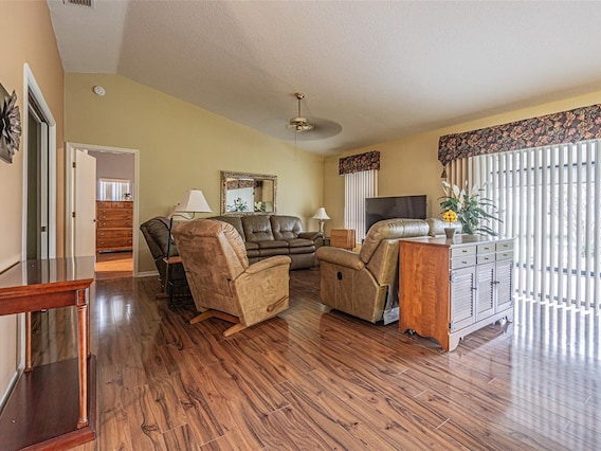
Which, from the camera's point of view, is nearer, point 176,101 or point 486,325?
point 486,325

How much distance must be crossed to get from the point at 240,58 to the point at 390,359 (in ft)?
12.3

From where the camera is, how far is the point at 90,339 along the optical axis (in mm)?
2676

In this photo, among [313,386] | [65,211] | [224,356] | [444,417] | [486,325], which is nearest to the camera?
[444,417]

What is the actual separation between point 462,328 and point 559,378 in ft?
2.14

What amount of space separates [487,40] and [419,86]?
3.29 ft

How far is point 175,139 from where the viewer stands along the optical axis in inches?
224

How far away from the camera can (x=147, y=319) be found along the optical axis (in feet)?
10.5

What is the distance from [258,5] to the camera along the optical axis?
2.93 metres

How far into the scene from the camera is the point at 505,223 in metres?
4.10

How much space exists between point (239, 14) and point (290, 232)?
411 cm

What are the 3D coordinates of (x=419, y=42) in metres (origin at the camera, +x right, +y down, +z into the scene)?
(1.15, -1.75, 2.96)

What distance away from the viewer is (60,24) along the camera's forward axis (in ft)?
12.0

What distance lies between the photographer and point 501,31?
8.66ft

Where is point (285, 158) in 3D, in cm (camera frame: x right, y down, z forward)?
(-34, -150, 700)

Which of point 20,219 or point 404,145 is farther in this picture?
point 404,145

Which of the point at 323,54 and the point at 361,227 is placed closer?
the point at 323,54

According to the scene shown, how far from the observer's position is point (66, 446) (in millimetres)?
1439

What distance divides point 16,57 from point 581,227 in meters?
5.29

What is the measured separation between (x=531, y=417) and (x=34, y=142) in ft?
16.3

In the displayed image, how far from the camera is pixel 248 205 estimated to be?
21.5 feet

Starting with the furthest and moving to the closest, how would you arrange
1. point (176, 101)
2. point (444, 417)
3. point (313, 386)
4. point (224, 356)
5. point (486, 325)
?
1. point (176, 101)
2. point (486, 325)
3. point (224, 356)
4. point (313, 386)
5. point (444, 417)

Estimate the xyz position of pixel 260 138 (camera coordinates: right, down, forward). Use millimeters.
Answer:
(-835, -1850, 6652)
